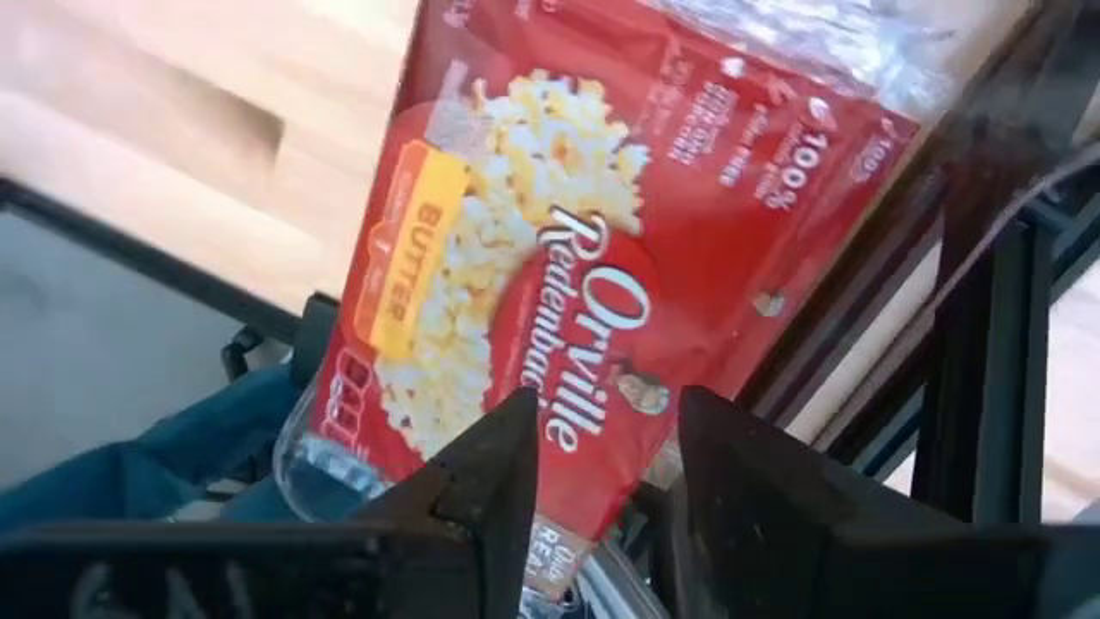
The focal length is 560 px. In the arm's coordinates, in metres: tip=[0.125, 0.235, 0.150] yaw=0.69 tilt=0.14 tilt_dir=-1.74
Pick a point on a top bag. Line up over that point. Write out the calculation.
Top bag: pixel (568, 274)
Going straight down, the gripper lands at: (609, 318)
Offset right in the picture ≈ -0.011 m
Offset up in the picture ≈ 0.010 m
Picture right, in the arm's axes = (cos(yaw), sin(yaw)) = (cos(0.69), sin(0.69)) = (0.771, 0.637)
Picture up, in the arm's axes = (-sin(yaw), cos(yaw)) = (-0.637, 0.771)
Move = offset right × picture right + offset up × picture up = -0.011 × (0.771, 0.637) + 0.010 × (-0.637, 0.771) = (-0.015, 0.001) m
New position = tip + move = (0.125, 0.235) + (-0.015, 0.001) = (0.110, 0.236) m
Distance to move = √((-0.015)² + 0.001²) = 0.015 m
Lined up to begin with (within 0.02 m)? 0.015 < 0.02, so yes
